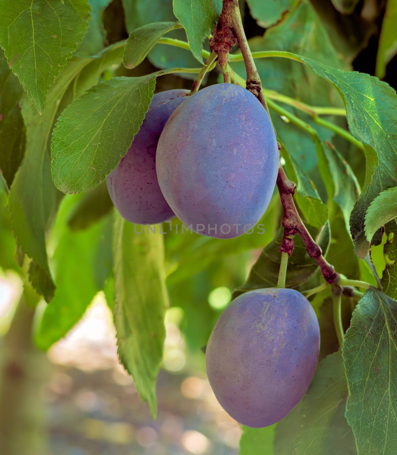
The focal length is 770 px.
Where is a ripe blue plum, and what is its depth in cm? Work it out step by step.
Location: (219, 161)
Edges: (216, 236), (220, 84)
Size in the image = sqrt((220 - 216)^2 + (236 - 84)^2) = 152 px
Actual size ≈ 5.4 cm
Depth = focal length * actual size / size in the image = 770 * 5.4 / 152 = 27.4 cm
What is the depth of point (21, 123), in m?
0.347
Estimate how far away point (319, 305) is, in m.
0.370
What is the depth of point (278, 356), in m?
0.291
